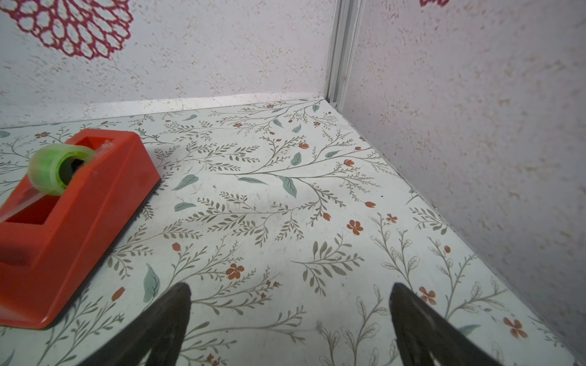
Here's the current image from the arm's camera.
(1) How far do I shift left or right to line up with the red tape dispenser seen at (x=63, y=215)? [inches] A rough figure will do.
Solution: 7 inches left
